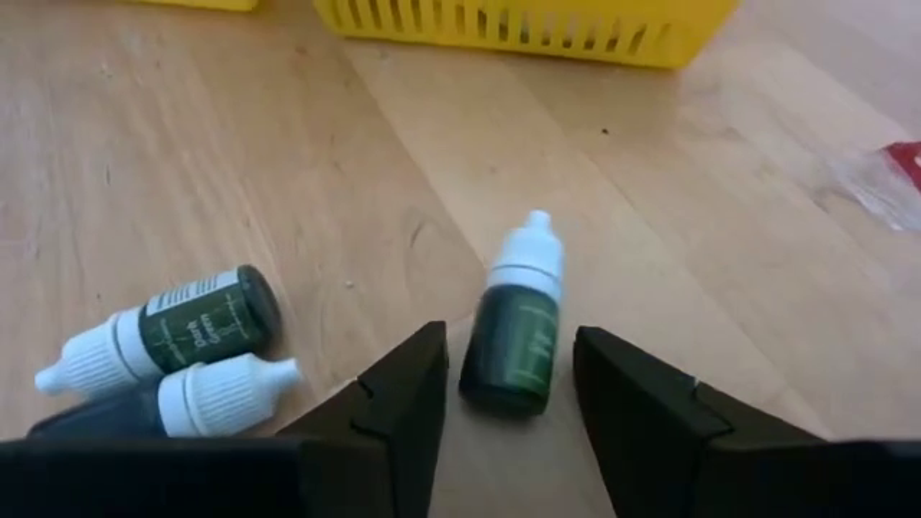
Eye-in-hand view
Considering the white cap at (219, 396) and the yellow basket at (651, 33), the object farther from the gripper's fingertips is the yellow basket.
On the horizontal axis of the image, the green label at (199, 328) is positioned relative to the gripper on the left.
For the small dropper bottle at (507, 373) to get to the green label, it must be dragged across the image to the left.
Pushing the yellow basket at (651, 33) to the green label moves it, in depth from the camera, closer
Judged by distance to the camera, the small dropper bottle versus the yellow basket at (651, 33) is closer.
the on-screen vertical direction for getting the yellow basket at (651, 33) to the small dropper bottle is down
